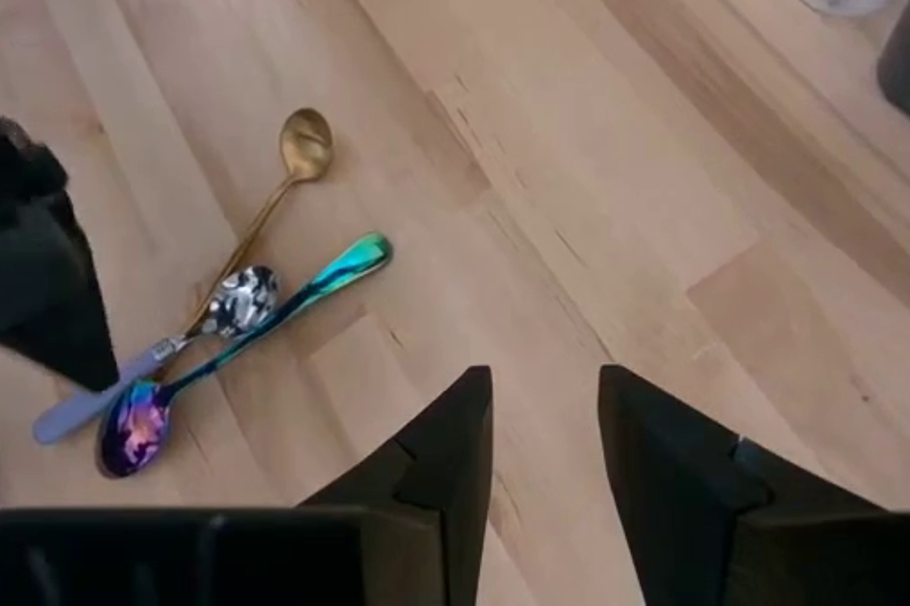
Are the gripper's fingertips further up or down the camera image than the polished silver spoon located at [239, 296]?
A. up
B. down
B

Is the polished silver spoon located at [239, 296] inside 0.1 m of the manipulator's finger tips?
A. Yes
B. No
B

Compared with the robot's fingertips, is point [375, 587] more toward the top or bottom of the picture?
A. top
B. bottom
B

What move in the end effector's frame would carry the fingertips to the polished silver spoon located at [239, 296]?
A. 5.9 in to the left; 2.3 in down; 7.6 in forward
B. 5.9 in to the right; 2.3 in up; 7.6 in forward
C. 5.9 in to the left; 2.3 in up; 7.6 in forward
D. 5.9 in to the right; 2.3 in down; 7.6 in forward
A

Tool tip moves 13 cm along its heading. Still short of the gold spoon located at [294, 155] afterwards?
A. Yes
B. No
A

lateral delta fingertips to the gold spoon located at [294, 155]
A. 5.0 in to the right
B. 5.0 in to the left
B

